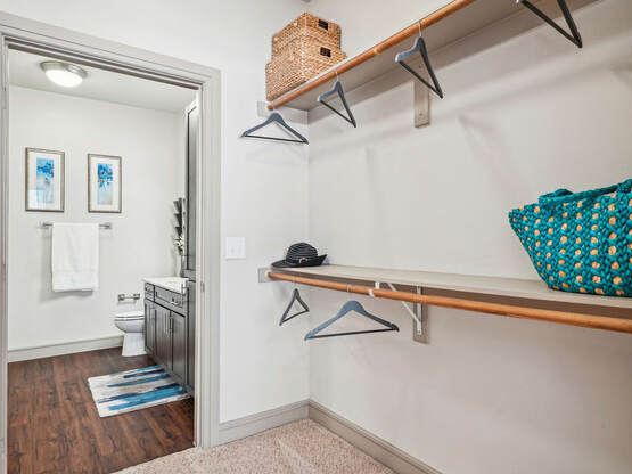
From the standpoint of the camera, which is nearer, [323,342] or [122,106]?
[323,342]

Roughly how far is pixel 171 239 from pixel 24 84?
2011mm

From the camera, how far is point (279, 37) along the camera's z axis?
92.6 inches

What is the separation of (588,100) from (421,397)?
1344mm

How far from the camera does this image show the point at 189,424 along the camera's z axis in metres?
2.61

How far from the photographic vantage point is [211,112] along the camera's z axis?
2268mm

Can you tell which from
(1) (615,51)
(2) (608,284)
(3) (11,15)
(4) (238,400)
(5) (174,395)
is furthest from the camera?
(5) (174,395)

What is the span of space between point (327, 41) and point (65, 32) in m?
1.25

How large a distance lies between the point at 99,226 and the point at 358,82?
3.42 m

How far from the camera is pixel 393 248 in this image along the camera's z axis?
6.54 ft

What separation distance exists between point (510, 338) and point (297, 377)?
144cm

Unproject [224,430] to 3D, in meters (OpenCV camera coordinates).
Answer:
(-0.50, 1.07, 2.29)

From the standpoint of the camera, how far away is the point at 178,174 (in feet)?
16.0

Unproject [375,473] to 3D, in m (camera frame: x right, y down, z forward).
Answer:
(0.28, 1.12, 1.95)

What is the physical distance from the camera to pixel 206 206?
2257 mm

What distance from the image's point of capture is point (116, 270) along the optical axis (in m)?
4.48

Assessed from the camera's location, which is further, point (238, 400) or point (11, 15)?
point (238, 400)

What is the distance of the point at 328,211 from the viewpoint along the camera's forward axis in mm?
2425

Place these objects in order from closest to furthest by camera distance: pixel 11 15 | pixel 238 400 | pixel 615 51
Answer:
pixel 615 51 < pixel 11 15 < pixel 238 400

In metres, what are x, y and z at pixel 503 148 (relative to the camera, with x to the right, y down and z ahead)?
(0.70, -0.33, 1.51)

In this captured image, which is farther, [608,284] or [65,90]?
[65,90]

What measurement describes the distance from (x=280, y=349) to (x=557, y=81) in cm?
195

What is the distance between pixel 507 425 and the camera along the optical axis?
151 cm
